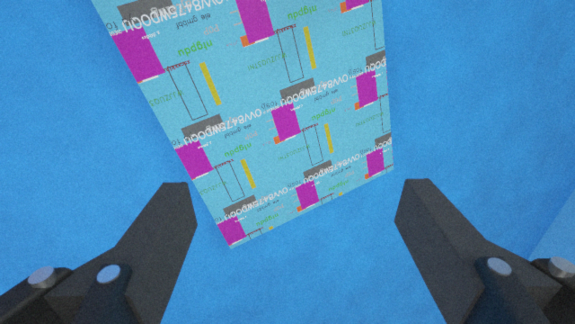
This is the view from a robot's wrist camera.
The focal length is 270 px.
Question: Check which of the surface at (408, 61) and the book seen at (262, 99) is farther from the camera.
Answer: the surface at (408, 61)

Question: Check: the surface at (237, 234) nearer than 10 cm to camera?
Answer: no

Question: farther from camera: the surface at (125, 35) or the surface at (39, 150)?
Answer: the surface at (39, 150)

